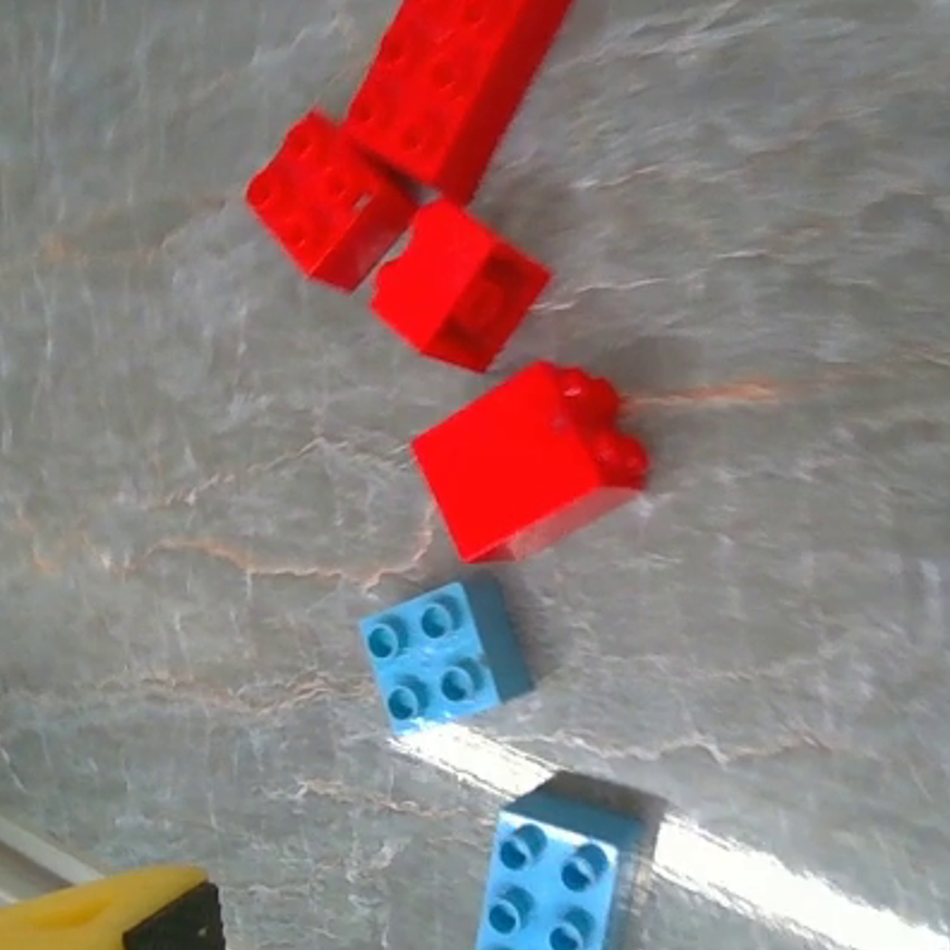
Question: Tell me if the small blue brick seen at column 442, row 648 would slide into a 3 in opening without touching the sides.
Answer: yes

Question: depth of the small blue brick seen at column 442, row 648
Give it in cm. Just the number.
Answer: 22.9

